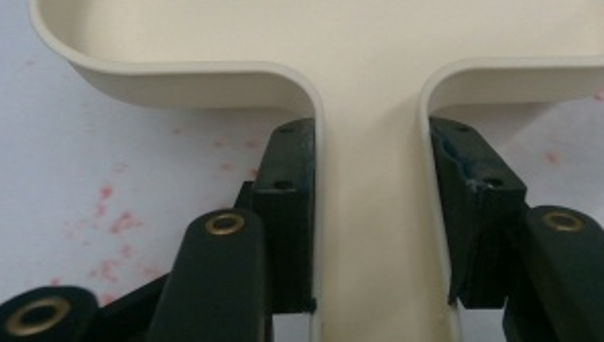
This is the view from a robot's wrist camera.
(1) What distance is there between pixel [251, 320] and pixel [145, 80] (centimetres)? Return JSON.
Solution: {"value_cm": 7.2}
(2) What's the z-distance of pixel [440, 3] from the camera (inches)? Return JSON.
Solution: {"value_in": 5.2}
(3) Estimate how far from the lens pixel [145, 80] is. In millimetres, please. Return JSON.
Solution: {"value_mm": 103}
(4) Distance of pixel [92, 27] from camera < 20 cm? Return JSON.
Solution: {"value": true}
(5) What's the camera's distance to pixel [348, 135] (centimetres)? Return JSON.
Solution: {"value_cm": 10.9}
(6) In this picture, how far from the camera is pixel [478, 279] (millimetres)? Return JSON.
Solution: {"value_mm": 72}
